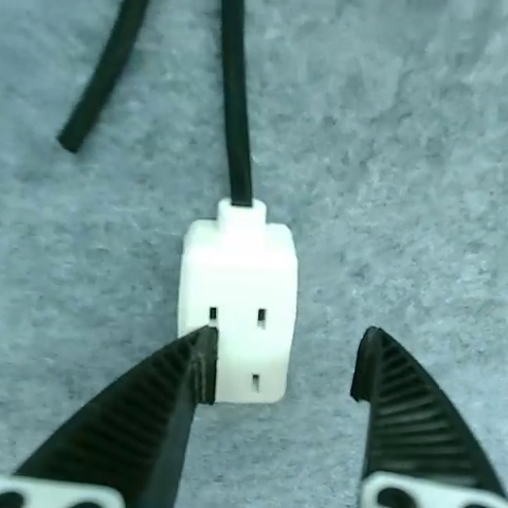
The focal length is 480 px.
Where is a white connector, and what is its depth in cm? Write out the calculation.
Location: (239, 258)
Edges: (178, 297), (296, 304)
Apparent size = √((296 − 178)² + (304 − 297)²) = 118 px
Physical size ≈ 3.1 cm
Depth = focal length × physical size ÷ apparent size = 480 × 3.1 ÷ 118 = 12.6 cm
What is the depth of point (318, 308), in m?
0.147
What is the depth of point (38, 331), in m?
0.140
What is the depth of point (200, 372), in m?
0.113
